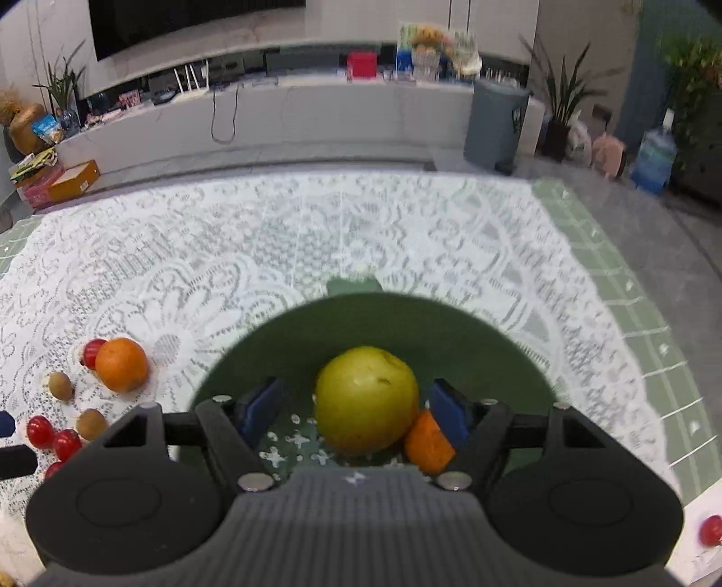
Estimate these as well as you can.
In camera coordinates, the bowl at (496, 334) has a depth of 0.18 metres.
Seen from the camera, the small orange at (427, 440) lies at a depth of 0.19 metres.
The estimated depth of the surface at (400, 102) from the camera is 1.37 metres.
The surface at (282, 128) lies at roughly 1.45 metres from the camera.
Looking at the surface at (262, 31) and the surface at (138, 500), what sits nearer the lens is the surface at (138, 500).
